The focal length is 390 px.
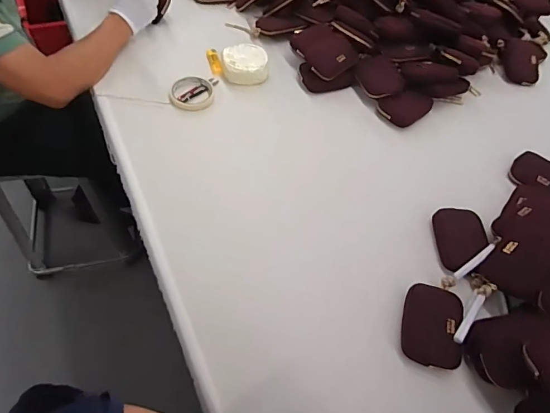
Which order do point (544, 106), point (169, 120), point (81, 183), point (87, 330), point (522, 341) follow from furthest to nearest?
point (87, 330), point (81, 183), point (544, 106), point (169, 120), point (522, 341)

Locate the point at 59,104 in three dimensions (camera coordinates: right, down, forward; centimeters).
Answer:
(-43.4, -20.6, 79.1)

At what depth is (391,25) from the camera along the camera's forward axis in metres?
0.893

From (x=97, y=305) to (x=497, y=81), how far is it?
141.2 cm

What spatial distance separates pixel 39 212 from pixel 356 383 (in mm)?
1445

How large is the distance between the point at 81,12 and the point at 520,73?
3.589ft

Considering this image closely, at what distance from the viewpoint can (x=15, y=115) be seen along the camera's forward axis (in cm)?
90.1

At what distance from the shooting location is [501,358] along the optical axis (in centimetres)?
49.7

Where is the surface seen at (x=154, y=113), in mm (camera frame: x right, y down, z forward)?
(-236, -182, 768)

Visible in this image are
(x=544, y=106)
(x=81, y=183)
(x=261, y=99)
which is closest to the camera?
(x=261, y=99)

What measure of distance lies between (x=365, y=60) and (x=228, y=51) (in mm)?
299

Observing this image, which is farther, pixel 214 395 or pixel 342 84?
pixel 342 84

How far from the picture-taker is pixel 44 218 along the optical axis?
1.547 m

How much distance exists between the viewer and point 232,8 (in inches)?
40.09

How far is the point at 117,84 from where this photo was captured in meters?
0.825

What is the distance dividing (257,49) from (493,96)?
56.5cm

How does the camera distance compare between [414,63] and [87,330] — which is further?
[87,330]

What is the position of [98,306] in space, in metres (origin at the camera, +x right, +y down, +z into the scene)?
(-0.625, 0.354, 1.391)

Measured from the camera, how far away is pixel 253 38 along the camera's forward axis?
95.6cm

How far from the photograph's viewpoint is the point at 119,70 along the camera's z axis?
847 millimetres

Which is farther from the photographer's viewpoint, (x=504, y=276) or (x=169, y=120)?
(x=169, y=120)

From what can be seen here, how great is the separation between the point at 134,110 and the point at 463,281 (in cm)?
66.2

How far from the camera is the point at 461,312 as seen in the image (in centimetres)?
57.6
